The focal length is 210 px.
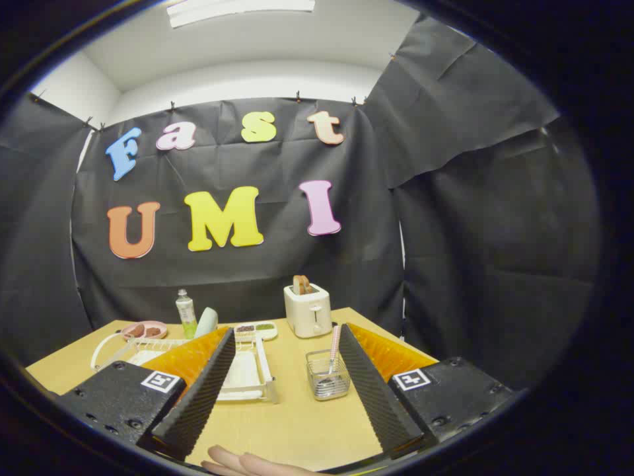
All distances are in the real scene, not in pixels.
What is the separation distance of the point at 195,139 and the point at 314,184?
0.69m

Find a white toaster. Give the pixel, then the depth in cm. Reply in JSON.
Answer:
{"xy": [308, 309], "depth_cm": 60.8}

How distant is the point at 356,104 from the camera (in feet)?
3.74

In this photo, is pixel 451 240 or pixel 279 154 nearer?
pixel 451 240

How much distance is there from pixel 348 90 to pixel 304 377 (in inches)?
71.45

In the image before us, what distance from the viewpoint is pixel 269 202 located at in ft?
3.11

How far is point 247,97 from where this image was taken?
98.0 cm

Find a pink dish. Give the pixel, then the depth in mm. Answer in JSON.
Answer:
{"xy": [140, 329], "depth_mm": 521}

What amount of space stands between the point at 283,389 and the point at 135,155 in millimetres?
1336

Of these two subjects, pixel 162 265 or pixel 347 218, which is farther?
pixel 347 218

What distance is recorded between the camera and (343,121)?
1.10 meters

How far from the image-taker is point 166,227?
31.27 inches

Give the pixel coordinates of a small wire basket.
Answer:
[327,375]

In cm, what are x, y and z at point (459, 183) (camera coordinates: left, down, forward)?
(-56.2, -24.0, 65.6)

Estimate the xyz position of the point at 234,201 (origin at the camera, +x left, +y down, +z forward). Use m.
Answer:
(0.369, -0.191, 0.905)

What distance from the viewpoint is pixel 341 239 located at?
1.01 m

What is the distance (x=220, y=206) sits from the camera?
0.88 meters

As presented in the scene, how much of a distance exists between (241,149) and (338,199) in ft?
1.86

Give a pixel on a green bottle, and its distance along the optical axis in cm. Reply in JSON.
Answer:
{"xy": [185, 313], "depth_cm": 56.7}

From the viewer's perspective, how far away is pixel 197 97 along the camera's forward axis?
2.906ft

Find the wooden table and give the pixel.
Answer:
[296, 422]

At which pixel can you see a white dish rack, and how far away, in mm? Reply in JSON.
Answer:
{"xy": [249, 370], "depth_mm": 401}
